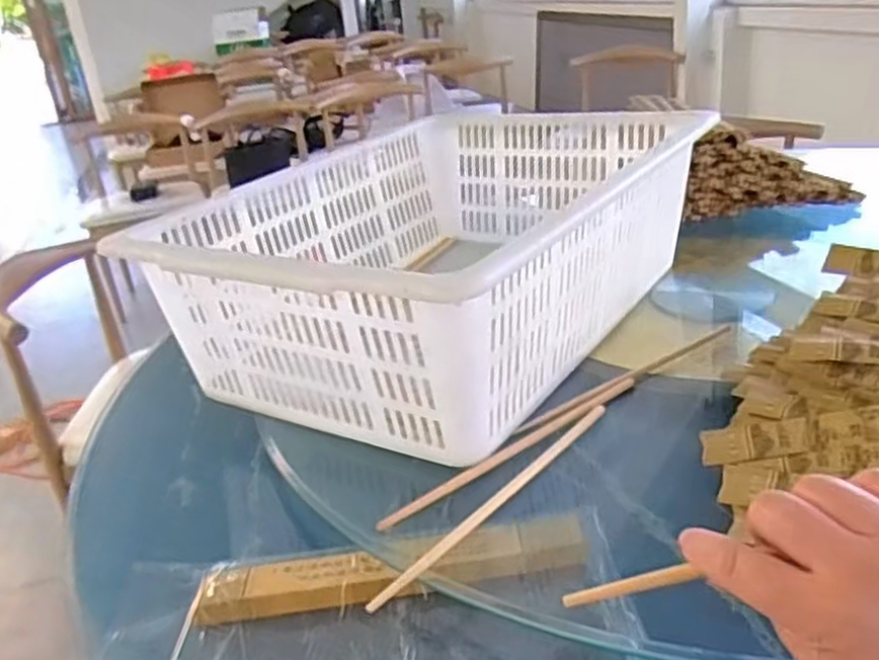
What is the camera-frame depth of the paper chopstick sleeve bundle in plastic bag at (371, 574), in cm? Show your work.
Edge pixels: (201, 599), (586, 539)
Actual size across the line of sight ≈ 25.5 cm
Apparent size = sqrt((586 - 201)^2 + (599 - 539)^2) = 390 px
Focal length ≈ 770 px
Depth = focal length * actual size / apparent size = 770 * 25.5 / 390 = 50.3 cm
